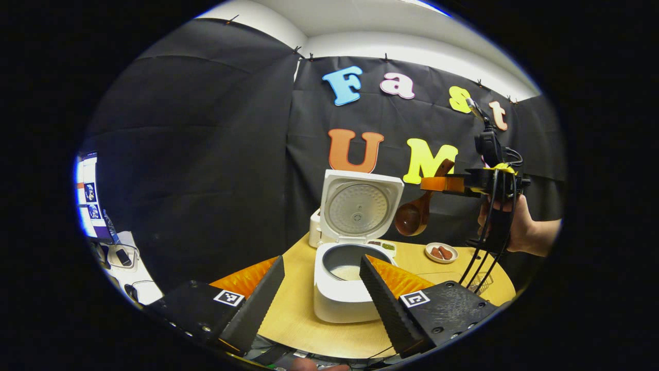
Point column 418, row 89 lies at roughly 715 millimetres from the camera.
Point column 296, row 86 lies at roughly 840 millimetres from the camera.
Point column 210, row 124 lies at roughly 491 millimetres from the camera.
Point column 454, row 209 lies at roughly 737 millimetres from the camera.
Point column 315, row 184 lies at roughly 918 millimetres from the camera.
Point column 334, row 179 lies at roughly 399 millimetres from the camera.
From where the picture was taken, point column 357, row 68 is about 774 millimetres away.
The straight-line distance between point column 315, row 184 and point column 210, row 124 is 648 millimetres.
